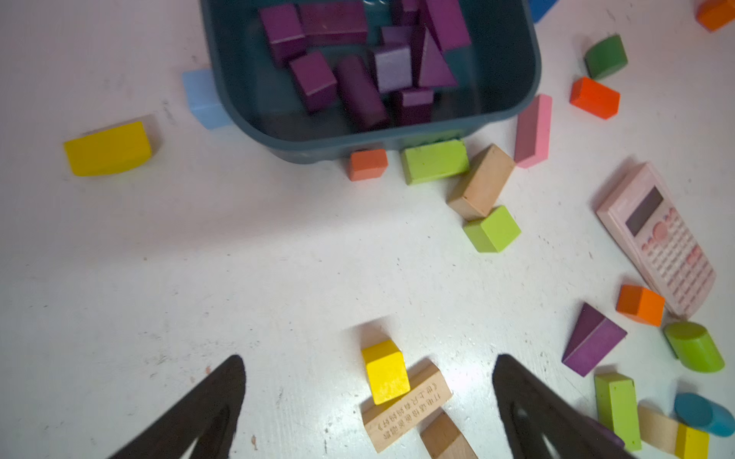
From the camera, how far is the surface at (309, 420)?
20.8 cm
From the camera, how far is the surface at (436, 327)?
23.4 cm
From the camera, how far is the yellow cube near (384, 371)?
19.4 cm
From the camera, how far is the surface at (190, 145)?
21.2 cm
From the camera, how far is the surface at (101, 347)?
18.8 cm
